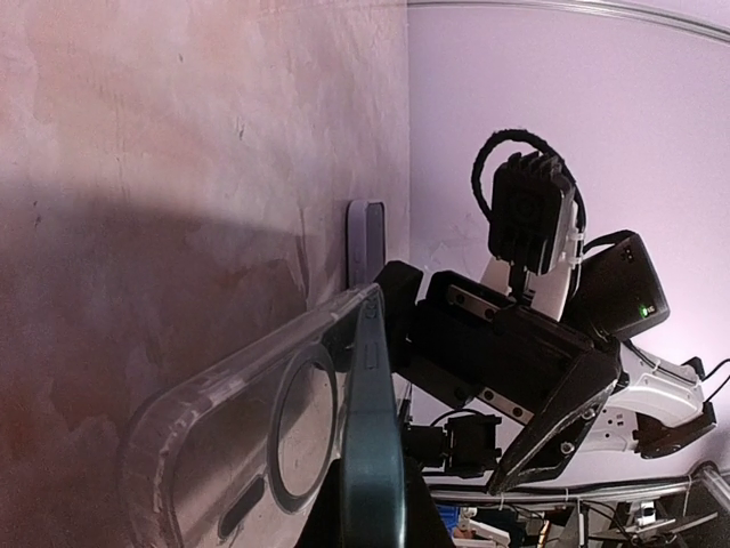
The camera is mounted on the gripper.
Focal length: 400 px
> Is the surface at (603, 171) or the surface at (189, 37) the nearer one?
the surface at (189, 37)
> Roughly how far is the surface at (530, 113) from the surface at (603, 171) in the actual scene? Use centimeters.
17.5 cm
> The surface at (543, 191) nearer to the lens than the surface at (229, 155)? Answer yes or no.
no
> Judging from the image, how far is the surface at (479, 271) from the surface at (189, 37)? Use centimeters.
68.1 cm
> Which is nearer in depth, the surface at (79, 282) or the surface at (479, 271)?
the surface at (79, 282)
